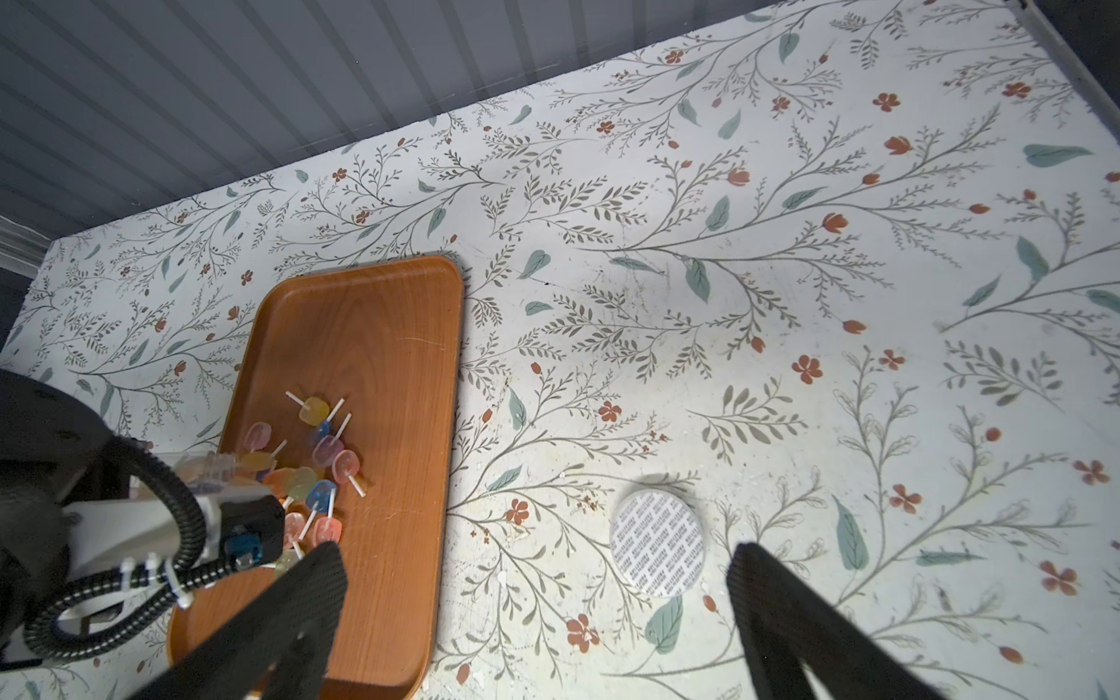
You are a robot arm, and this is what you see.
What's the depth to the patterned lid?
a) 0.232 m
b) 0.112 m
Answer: a)
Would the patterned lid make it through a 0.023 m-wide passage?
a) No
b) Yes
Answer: a)
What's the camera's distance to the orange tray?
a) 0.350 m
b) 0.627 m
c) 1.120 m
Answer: a)
